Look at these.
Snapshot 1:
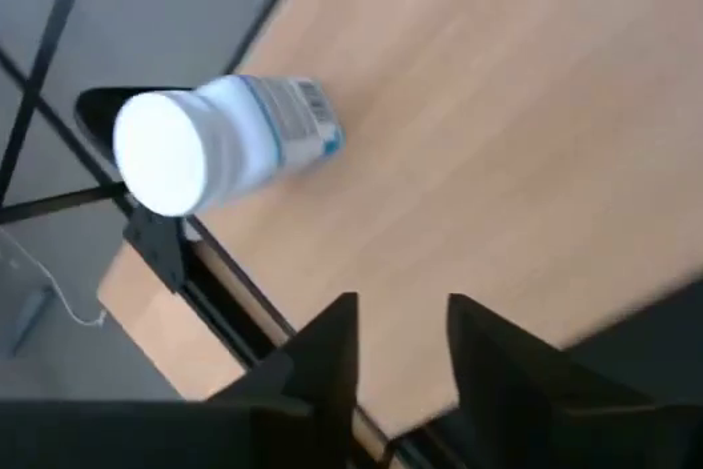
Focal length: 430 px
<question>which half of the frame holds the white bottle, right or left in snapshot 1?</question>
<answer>left</answer>
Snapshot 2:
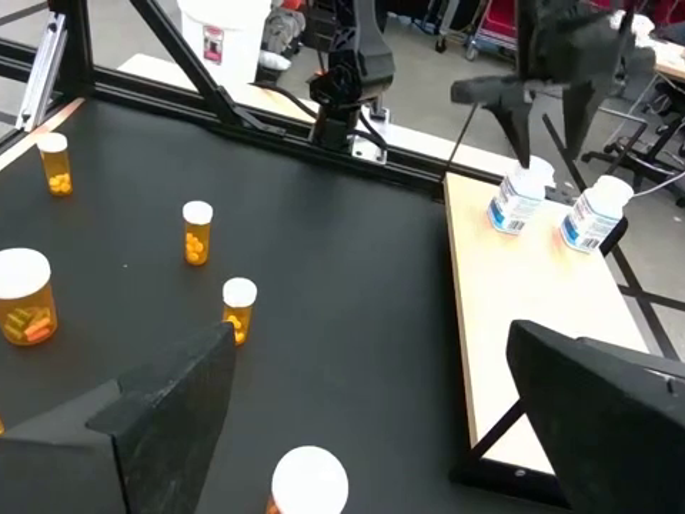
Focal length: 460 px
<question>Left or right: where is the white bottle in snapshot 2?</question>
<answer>right</answer>
